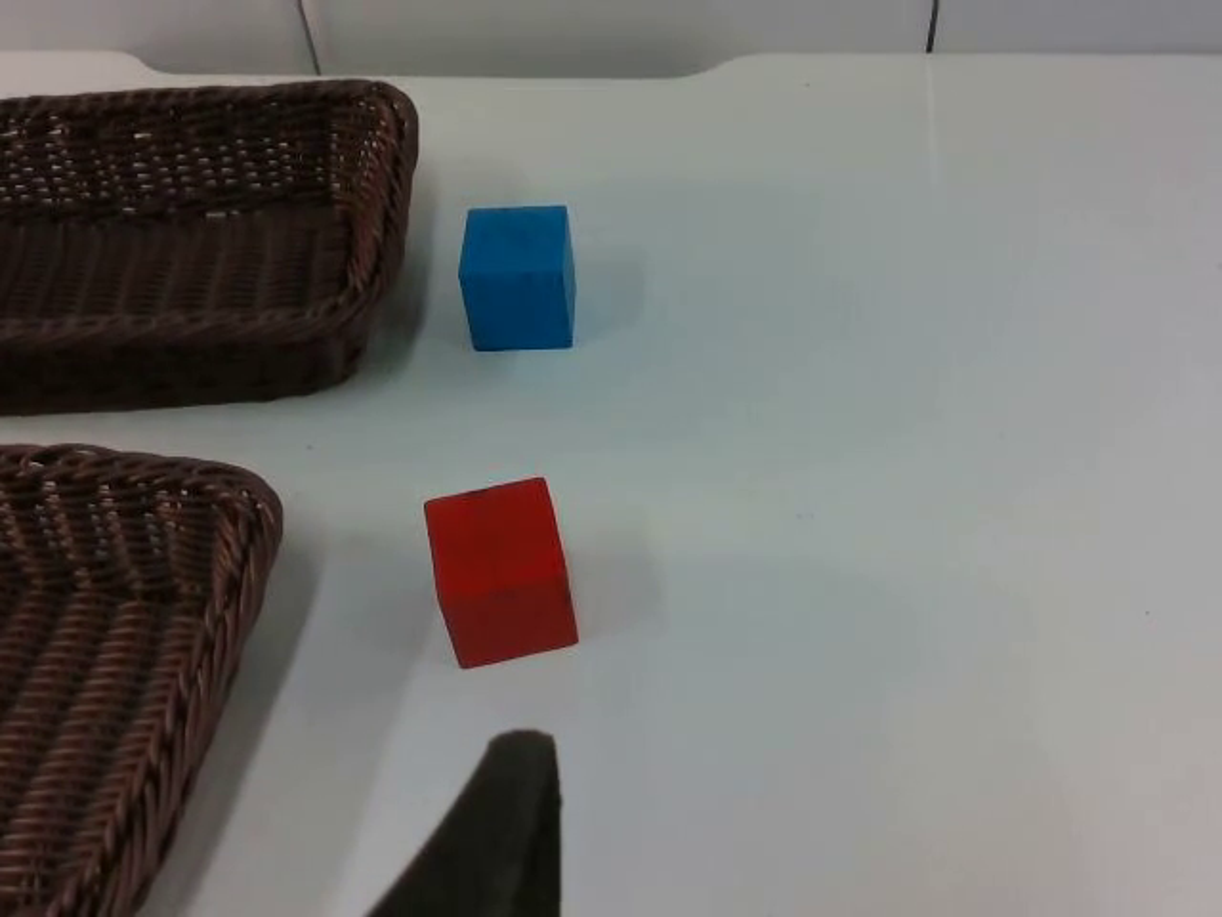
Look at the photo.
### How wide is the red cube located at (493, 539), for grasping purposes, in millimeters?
approx. 48 millimeters

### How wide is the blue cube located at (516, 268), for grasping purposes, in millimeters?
approx. 53 millimeters

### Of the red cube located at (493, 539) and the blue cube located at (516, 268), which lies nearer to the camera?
the red cube

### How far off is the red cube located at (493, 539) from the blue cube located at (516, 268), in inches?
approx. 6.2 inches

